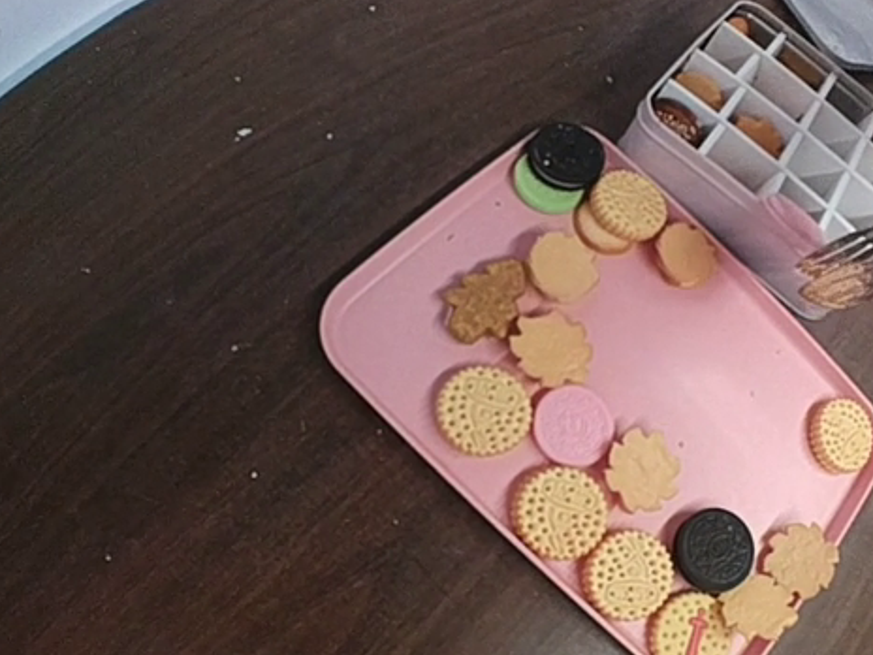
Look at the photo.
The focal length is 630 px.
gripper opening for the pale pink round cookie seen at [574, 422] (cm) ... 4
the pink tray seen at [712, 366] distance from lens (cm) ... 36
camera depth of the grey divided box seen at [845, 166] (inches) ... 15
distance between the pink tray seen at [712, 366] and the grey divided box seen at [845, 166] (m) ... 0.17
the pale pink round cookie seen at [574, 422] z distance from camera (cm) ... 33
